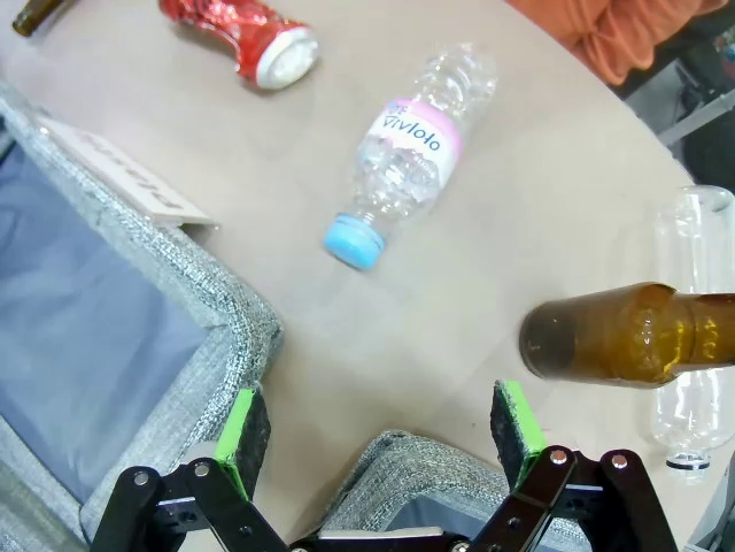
What's the distance between the spot at pixel x=423, y=223 and the spot at pixel x=84, y=254 in millimetres? 223 mm.
Kindly provide the distance between the spot at pixel x=304, y=516 and the spot at pixel x=273, y=162. Measure in millimetres. 227 mm.
Which is nearer in depth, the spot at pixel x=325, y=66 or the spot at pixel x=84, y=254? The spot at pixel x=84, y=254.
